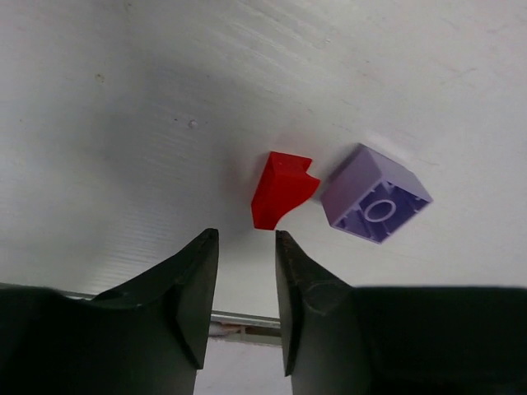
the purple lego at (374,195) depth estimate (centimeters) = 13.2
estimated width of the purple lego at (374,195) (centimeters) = 3.6
